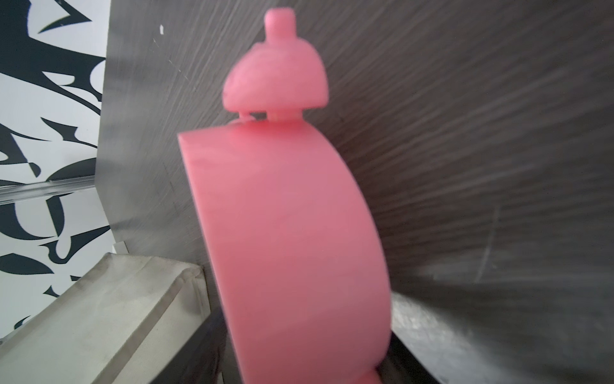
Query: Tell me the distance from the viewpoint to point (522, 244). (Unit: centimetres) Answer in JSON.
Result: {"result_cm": 6.9}
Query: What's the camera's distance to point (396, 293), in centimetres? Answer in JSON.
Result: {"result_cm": 10.2}
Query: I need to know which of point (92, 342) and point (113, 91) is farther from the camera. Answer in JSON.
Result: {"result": "point (113, 91)"}
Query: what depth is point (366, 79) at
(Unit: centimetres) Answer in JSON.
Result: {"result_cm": 8.8}
